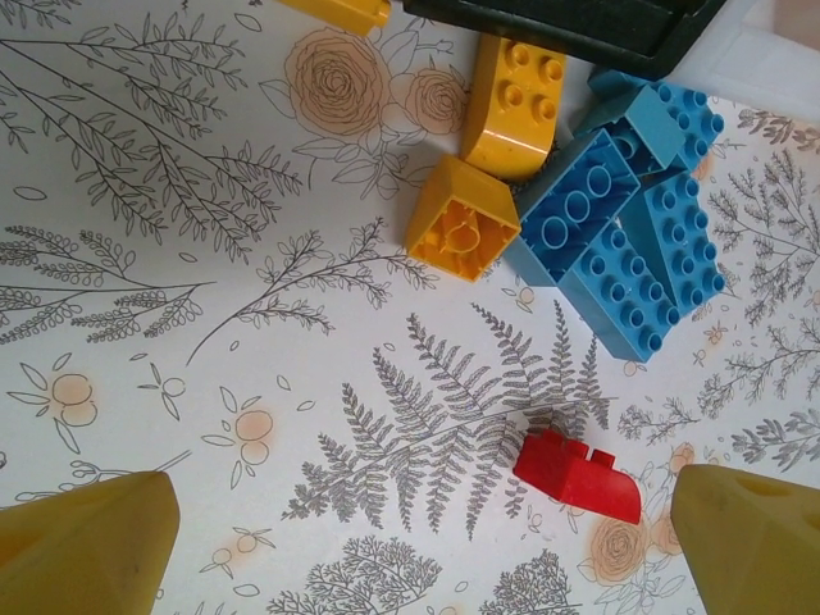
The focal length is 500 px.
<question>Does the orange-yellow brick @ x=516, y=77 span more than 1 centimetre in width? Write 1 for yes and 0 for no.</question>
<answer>1</answer>
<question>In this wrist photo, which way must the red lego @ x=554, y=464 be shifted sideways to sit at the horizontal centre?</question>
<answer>left</answer>
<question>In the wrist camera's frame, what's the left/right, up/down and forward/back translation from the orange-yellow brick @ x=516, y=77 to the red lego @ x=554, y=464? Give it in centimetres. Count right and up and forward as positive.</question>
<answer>1.8, -15.5, 1.2</answer>
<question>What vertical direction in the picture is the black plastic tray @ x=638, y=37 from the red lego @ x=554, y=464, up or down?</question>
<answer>up</answer>
